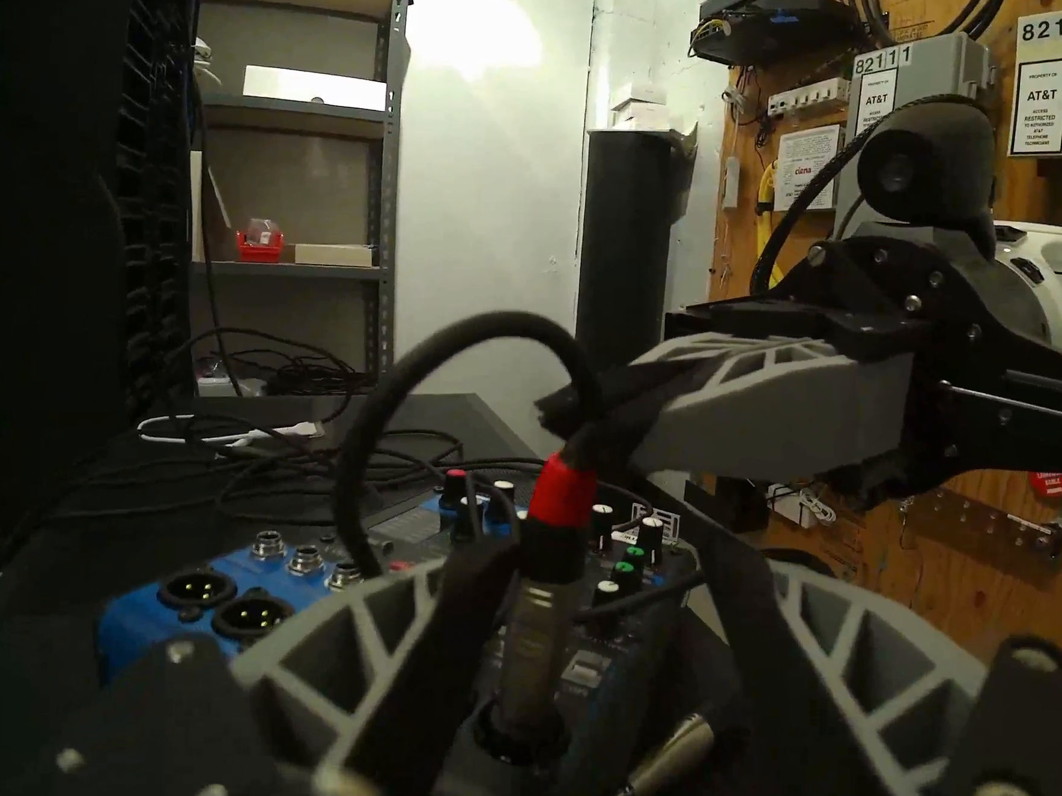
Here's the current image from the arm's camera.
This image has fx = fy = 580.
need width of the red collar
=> 1.2 cm
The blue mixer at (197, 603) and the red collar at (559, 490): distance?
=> 12.4 cm
